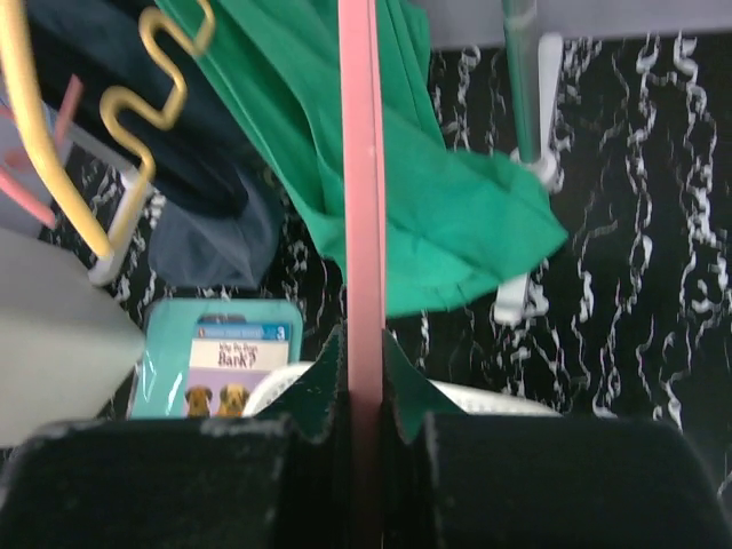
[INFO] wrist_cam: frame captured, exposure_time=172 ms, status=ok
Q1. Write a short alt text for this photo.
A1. A gripper's view of a pink bar in front of green cloth, with other items on a black surface with white veins.

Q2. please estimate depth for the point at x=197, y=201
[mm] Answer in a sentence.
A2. The point at x=197, y=201 sits about 397mm away.

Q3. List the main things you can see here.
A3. pink bar, green cloth, dark blue cloth, wavy yellow item, book with dogs on its cover, teal item, white objects, dark gripper

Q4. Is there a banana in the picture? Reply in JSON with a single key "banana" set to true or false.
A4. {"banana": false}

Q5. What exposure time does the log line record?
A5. The log line records an exposure time of 172 ms.

